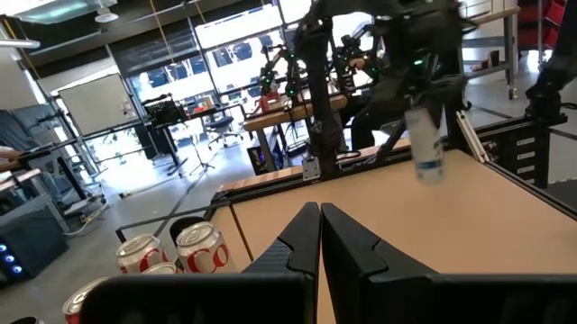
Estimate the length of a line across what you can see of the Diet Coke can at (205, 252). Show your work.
Actual size ≈ 6.4 cm
Opposite edges: (181, 262), (225, 244)
Size in pixels = √((225 - 181)² + (262 - 244)²) = 48 px
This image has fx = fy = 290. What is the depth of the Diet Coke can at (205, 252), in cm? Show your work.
Depth = focal length × actual size / size in pixels = 290 × 6.4 / 48 = 38.7 cm
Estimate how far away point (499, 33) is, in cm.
353.2
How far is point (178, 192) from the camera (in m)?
3.65
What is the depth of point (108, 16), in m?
3.91
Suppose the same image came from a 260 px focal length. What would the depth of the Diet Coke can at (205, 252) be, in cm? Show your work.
Depth = focal length × actual size / size in pixels = 260 × 6.4 / 48 = 34.7 cm
